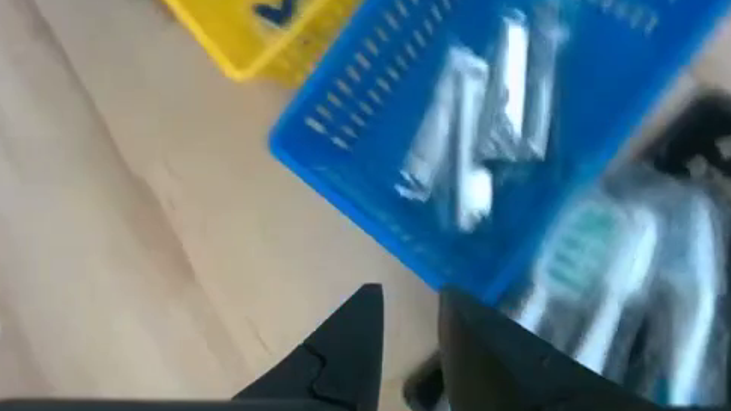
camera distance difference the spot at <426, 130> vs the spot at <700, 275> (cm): 7.3
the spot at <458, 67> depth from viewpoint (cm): 23.0
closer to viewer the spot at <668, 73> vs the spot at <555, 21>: spot at <668, 73>
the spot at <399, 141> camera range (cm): 24.6
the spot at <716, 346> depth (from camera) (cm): 15.9
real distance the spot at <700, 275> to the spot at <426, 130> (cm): 12.5
